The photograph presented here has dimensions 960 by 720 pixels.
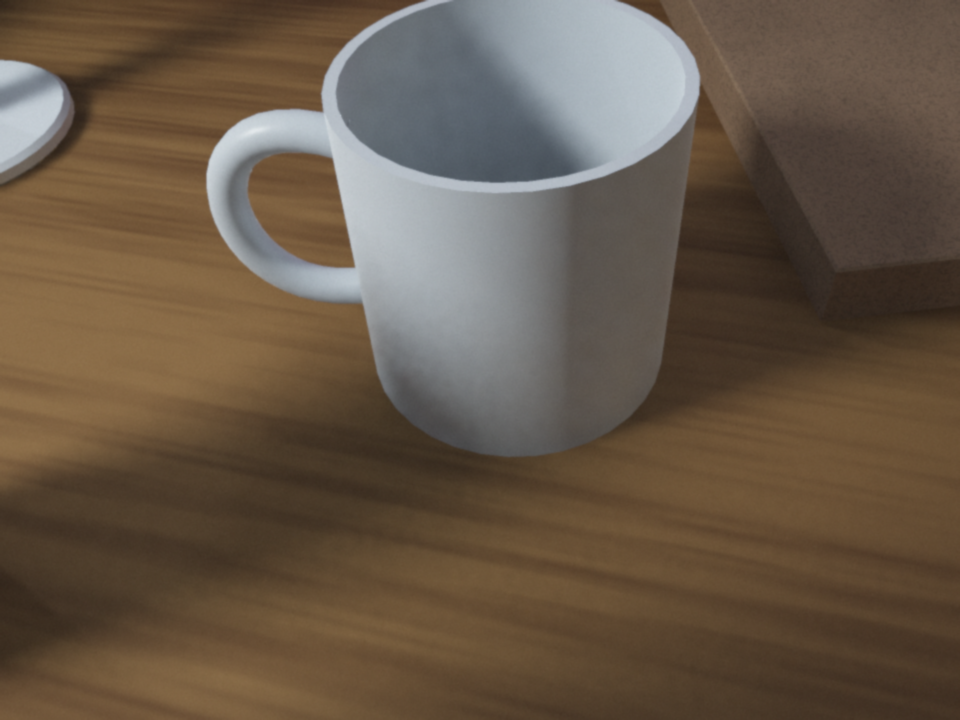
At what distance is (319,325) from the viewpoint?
10.74 inches

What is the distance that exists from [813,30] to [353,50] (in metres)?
0.20

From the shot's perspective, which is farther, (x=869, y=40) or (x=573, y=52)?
(x=869, y=40)

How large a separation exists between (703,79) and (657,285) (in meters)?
0.16

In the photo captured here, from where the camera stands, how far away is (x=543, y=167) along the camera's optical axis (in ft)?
0.87

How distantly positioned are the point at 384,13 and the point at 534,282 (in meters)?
0.25

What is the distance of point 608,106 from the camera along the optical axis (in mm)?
239

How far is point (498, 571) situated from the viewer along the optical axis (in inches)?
8.48

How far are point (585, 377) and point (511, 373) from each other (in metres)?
0.02

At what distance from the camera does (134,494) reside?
0.24 meters

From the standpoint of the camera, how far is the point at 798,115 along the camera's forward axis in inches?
11.66

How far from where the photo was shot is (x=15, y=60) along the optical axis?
0.39 m

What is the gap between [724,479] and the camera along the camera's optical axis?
22.9 cm

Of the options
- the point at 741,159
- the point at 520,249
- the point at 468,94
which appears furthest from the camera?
the point at 741,159

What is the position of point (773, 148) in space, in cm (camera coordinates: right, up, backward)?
(9.1, 6.6, -28.5)

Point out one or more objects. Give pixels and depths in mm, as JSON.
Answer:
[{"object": "mug", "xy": [484, 265], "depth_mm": 189}]

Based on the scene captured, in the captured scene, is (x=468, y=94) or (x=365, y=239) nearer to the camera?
(x=365, y=239)

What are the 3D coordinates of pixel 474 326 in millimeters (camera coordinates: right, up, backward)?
(-1, 7, -203)
